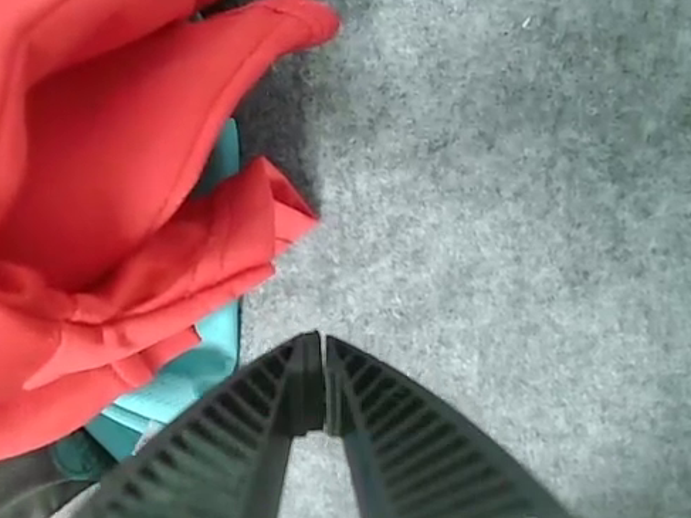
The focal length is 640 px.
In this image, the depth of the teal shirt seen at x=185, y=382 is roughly 0.222 metres.
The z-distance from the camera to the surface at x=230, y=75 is 0.144 metres.
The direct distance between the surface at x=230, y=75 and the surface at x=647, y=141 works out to 0.138 metres.
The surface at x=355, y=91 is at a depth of 0.219 metres.
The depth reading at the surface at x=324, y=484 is 0.241 metres.
